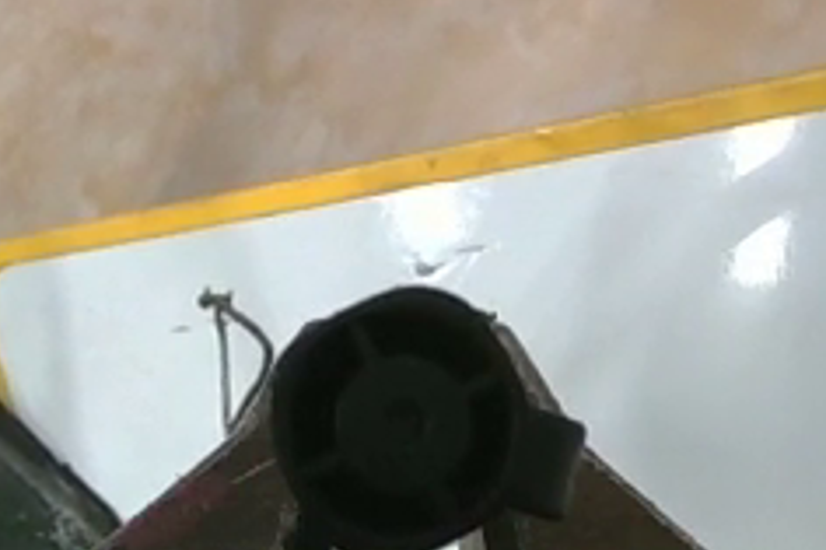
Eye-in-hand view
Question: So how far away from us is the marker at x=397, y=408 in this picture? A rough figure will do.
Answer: 0.09 metres.

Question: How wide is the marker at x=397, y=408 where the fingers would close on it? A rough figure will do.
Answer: 0.02 metres.

